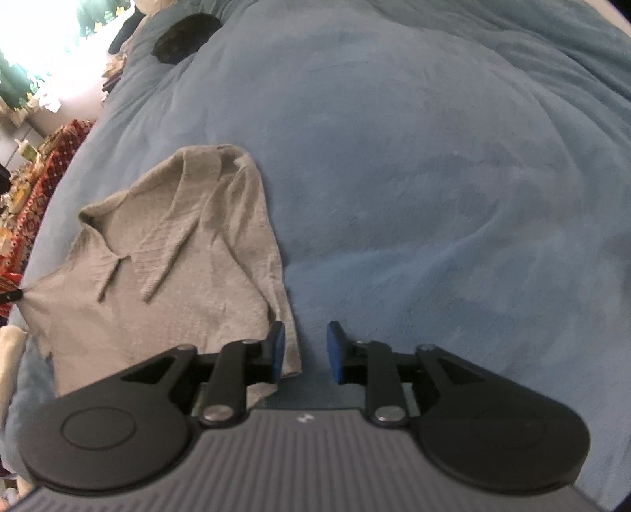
> How far is pixel (x=516, y=222) from where the picture was taken in cm? Tell me briefly.
In this image, the depth of pixel (x=516, y=222) is roughly 14.6 centimeters.
> How far is pixel (x=369, y=332) from where the picture was taken in cm? Tell me briefly.
In this image, the depth of pixel (x=369, y=332) is roughly 17.3 centimeters.
> How far is pixel (x=277, y=451) from where the picture was taken in cm? Tell me briefly.
In this image, the depth of pixel (x=277, y=451) is roughly 4.6 centimeters.
